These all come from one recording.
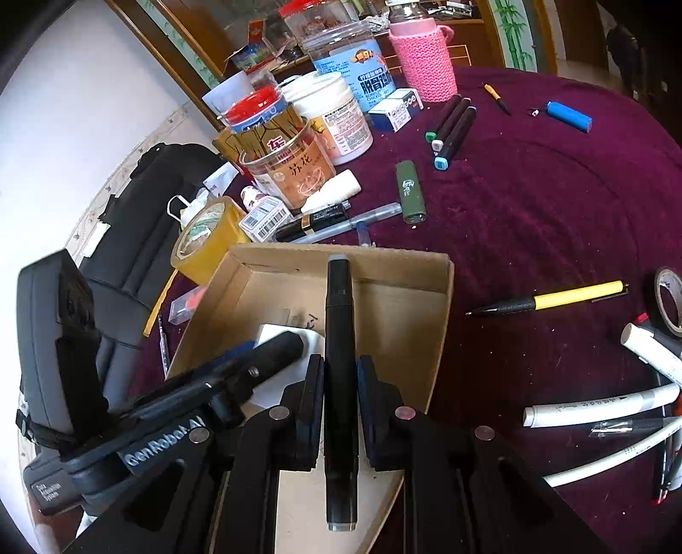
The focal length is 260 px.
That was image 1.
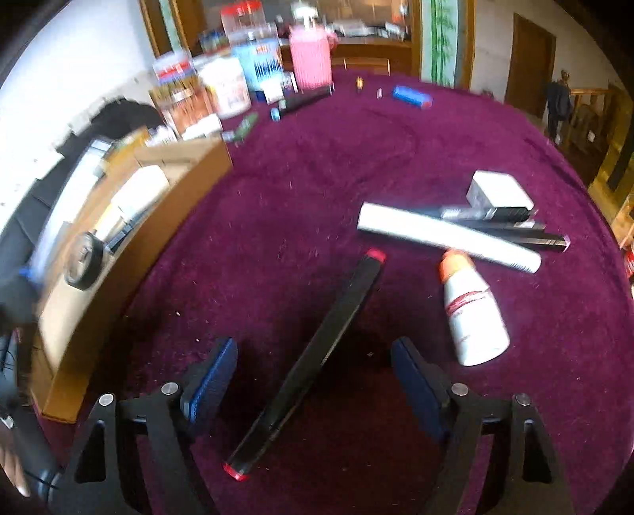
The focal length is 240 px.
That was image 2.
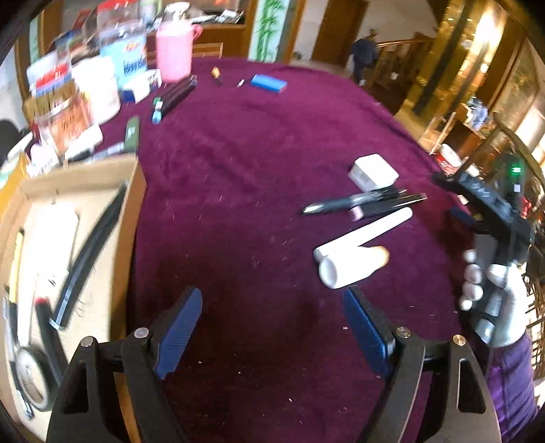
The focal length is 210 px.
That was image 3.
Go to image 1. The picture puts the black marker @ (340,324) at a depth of 133 millimetres.
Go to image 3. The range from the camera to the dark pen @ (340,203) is 201 millimetres.
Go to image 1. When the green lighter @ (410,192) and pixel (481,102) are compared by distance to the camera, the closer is the green lighter @ (410,192).
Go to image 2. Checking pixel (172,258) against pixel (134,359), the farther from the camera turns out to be pixel (172,258).
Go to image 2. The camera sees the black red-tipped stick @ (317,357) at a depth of 111 millimetres.
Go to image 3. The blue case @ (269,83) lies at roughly 365 millimetres from the camera.
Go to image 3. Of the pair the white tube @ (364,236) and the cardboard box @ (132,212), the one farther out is the white tube.
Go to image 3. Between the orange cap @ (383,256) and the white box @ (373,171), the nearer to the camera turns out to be the orange cap.
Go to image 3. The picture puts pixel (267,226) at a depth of 187 millimetres.
